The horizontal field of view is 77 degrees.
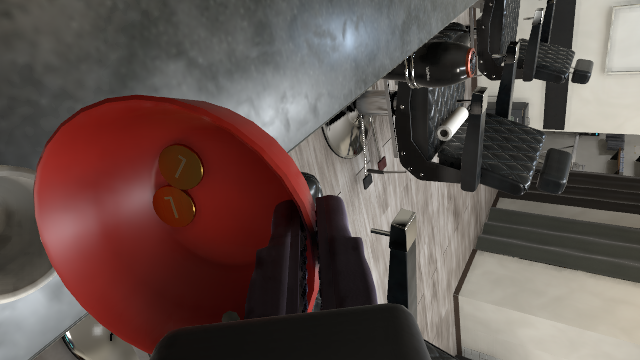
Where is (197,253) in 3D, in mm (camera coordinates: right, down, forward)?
(-65, 39, 213)

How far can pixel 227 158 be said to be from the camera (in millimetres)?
189

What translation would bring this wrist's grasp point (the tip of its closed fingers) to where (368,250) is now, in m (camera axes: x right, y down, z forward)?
(0.318, 0.442, 2.447)

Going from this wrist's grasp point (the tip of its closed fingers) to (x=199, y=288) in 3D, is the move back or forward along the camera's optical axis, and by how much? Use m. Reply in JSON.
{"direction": "forward", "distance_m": 0.037}

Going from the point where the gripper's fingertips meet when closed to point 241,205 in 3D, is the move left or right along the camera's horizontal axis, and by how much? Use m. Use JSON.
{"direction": "left", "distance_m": 0.034}

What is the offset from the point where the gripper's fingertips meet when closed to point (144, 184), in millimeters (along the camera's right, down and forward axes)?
(-83, -13, 32)

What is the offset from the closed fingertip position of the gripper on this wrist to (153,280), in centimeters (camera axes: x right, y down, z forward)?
(-7.9, 3.5, 3.4)

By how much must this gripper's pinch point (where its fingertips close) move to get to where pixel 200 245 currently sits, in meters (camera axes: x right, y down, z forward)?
(-0.059, 0.019, 0.044)

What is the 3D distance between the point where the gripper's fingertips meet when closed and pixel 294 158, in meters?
1.703

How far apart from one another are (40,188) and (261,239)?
0.095 meters

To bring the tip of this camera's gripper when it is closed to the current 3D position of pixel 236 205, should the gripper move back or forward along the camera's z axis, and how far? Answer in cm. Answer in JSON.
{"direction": "forward", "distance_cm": 3.0}

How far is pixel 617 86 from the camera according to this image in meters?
3.491

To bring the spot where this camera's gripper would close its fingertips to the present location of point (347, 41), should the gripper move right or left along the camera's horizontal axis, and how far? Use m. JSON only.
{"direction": "right", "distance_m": 0.038}

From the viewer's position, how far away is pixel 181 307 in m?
0.199

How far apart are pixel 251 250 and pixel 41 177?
0.096m

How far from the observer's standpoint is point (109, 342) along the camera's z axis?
3.897ft

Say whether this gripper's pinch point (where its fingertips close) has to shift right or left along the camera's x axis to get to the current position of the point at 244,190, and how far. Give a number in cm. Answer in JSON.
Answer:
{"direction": "left", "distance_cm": 3.2}

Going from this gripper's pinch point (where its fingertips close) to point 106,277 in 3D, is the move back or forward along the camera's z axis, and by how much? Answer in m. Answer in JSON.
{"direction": "forward", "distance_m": 0.021}

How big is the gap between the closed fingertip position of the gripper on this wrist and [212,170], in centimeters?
5.7

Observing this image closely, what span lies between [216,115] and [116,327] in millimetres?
116
